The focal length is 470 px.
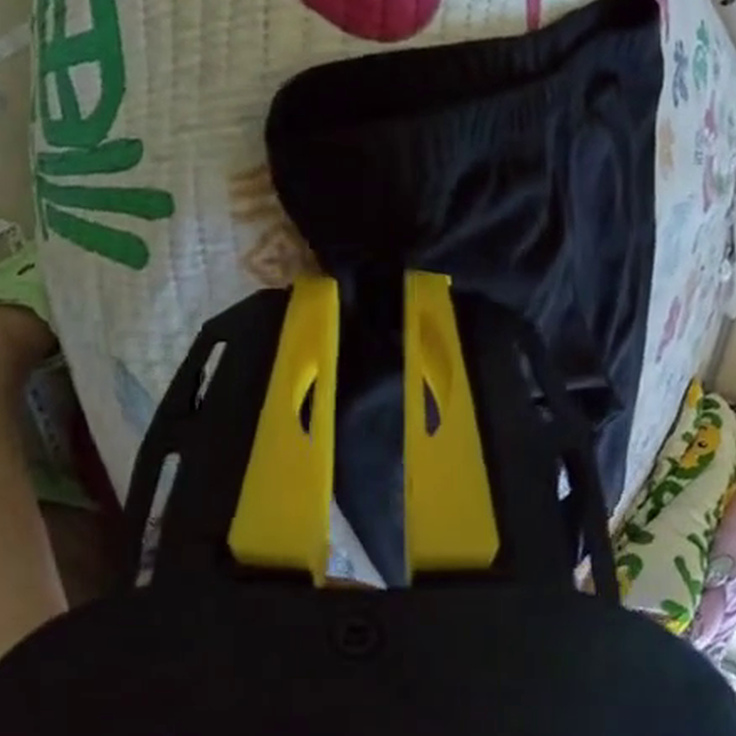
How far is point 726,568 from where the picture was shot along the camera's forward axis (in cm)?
121.3

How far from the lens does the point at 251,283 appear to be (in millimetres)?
167

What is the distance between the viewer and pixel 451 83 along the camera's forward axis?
0.149 m

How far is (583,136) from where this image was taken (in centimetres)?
24.0

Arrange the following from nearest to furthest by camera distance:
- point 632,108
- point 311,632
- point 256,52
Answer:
point 311,632, point 256,52, point 632,108

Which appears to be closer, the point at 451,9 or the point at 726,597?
the point at 451,9

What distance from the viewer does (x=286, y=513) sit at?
2.84 inches

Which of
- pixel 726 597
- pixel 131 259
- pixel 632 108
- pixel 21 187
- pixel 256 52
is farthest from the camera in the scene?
pixel 726 597

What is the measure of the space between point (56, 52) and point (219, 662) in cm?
22.2

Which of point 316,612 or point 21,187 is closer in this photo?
point 316,612

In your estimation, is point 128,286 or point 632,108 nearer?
point 128,286

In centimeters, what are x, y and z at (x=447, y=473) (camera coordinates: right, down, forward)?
(1.3, 1.7, 7.7)

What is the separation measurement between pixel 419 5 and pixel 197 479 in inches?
6.27

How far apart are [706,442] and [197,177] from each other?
189.7 centimetres

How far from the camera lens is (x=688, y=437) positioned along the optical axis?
4.728 feet

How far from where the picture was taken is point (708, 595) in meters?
1.198

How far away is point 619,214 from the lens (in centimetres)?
31.0

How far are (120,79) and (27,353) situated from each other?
413 mm

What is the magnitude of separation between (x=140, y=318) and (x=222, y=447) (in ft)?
0.461

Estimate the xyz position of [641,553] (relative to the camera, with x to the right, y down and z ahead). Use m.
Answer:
(0.822, 0.606, 1.279)

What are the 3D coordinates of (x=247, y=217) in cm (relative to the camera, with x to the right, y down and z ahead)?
(-4.3, -5.2, 15.6)

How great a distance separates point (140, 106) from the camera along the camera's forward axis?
14.5 centimetres

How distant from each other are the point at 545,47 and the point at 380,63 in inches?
4.15
